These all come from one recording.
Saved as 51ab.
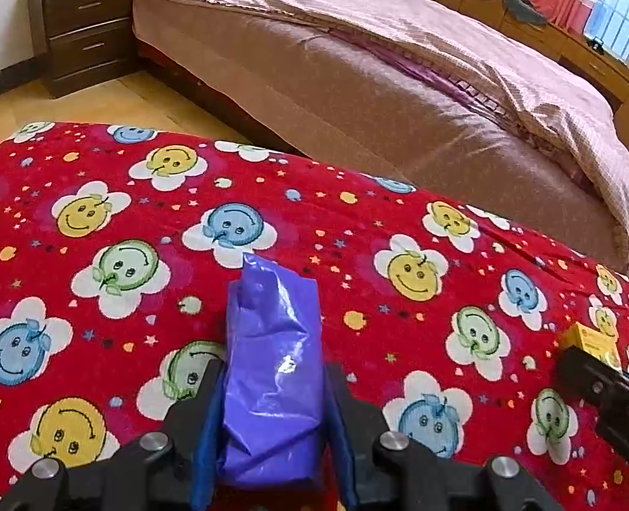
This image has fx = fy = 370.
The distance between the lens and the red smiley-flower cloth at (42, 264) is 13 cm.
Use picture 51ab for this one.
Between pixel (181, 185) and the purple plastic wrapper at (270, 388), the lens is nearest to the purple plastic wrapper at (270, 388).
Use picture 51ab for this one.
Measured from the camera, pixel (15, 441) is 8 cm away.
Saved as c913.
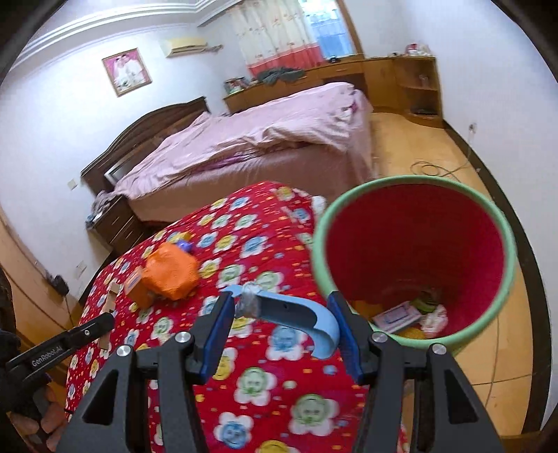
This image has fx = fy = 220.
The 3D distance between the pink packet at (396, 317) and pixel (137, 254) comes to 58 cm.
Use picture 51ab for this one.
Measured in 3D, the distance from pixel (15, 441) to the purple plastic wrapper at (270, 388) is 9 cm.
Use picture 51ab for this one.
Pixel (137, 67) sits 139 cm from the camera.
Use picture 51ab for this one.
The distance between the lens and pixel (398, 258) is 18 cm.
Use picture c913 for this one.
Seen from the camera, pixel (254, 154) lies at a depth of 92 cm.
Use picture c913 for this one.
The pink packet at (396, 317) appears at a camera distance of 34 cm.
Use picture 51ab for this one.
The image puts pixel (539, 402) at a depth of 14 cm.
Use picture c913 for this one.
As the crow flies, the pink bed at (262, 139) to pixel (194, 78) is 286 cm.
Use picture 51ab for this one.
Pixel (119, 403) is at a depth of 11 cm.
